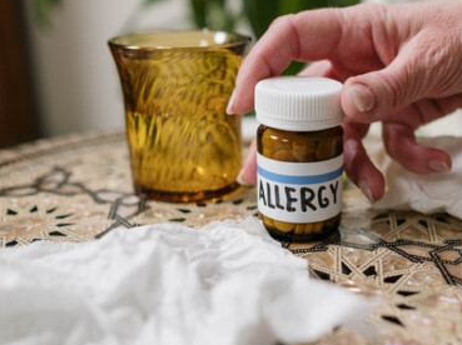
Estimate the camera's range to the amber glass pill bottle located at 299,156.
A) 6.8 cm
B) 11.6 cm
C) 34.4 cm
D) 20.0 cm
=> C)
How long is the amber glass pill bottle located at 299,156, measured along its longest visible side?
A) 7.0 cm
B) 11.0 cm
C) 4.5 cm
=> A)
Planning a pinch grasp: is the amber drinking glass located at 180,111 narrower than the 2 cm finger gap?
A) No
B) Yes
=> A)
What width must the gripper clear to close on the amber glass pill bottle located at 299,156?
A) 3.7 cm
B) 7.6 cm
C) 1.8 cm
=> A)
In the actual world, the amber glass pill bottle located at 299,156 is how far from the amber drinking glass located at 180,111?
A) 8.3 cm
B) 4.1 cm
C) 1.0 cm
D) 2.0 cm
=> A)
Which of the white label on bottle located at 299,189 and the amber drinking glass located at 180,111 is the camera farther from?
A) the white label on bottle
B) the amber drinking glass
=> B)
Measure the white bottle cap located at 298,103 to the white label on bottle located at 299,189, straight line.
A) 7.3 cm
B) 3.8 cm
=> B)
